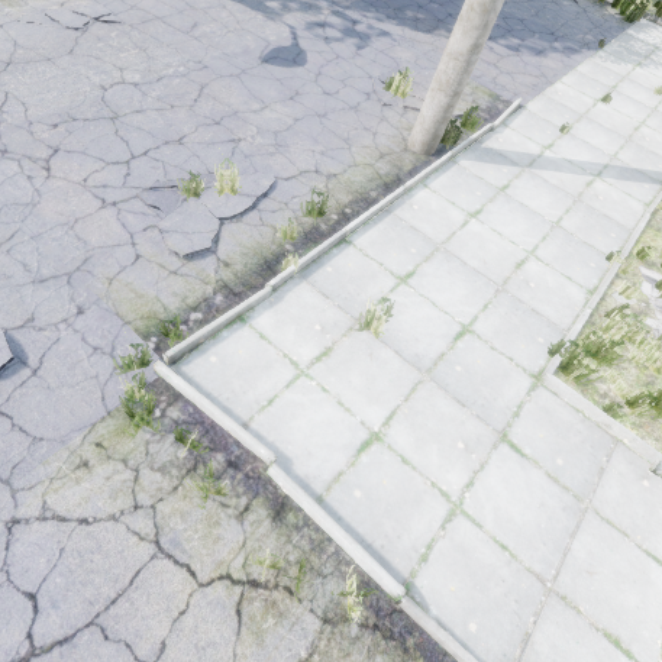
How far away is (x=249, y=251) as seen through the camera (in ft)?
19.3

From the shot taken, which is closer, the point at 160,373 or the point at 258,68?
the point at 160,373

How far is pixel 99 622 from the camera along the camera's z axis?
3415mm

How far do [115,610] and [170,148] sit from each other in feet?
19.3

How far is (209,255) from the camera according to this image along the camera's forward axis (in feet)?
18.7

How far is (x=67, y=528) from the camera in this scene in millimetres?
3697

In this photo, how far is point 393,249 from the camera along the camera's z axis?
6498mm

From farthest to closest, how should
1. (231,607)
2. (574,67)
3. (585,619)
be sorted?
1. (574,67)
2. (585,619)
3. (231,607)

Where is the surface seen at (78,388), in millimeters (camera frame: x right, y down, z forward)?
(-2482, 567, 4362)

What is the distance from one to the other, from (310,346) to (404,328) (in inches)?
48.8

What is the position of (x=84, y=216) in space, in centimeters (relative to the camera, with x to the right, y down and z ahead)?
(-312, -145, 559)

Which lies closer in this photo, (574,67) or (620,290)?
(620,290)

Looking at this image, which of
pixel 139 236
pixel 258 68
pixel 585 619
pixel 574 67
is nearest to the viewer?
pixel 585 619

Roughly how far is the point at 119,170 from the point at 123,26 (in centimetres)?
426

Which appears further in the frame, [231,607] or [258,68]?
[258,68]

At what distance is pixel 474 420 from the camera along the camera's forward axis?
522 centimetres

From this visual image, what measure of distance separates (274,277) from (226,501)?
2743 millimetres

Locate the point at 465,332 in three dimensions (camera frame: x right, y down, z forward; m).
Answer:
(1.65, 0.01, 5.93)

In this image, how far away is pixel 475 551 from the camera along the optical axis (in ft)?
14.5

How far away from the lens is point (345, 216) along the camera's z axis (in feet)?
21.9

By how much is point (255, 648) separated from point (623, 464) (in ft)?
14.0

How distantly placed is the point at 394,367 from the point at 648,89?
36.5 ft

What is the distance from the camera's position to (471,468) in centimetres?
489
